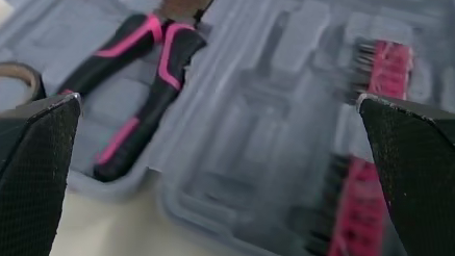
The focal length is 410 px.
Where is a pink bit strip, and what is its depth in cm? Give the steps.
Pixel: (132, 123)
Edges: (99, 164), (136, 117)
Apparent size = √((136 − 99)² + (164 − 117)²) = 60 px
True size ≈ 2.7 cm
Depth = focal length × true size / apparent size = 410 × 2.7 / 60 = 18.4 cm
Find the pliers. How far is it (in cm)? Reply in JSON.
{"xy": [172, 24], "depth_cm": 23.5}
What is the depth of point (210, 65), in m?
0.210
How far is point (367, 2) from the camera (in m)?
0.254
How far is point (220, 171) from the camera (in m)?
0.179
